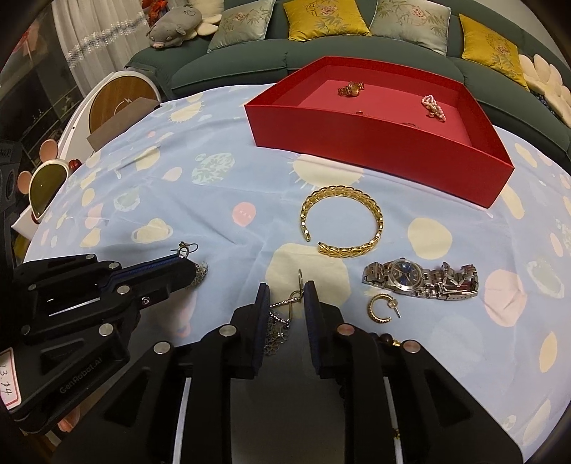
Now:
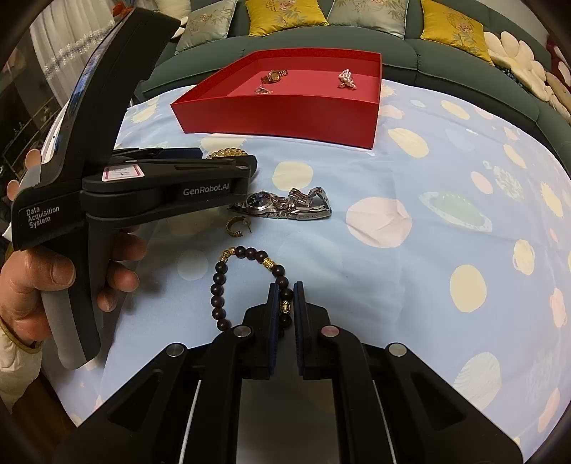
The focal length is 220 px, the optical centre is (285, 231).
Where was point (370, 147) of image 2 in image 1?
[487, 206]
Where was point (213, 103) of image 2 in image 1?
[317, 117]
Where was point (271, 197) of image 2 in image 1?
[417, 270]
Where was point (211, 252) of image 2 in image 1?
hidden
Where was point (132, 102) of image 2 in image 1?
[162, 98]
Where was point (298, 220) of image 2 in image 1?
[445, 300]
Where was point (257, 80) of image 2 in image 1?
[329, 90]
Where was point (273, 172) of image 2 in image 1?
[407, 230]
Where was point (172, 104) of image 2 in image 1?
[245, 106]
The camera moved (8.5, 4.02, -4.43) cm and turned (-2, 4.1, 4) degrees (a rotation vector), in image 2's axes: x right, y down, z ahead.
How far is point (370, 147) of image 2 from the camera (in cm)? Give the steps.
Same point in image 1: (487, 206)
Lens distortion: too large to triangulate
Depth by eye: about 18.3 cm
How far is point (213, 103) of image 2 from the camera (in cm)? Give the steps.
Same point in image 1: (317, 117)
Lens distortion: too large to triangulate
Depth by eye: about 19.9 cm
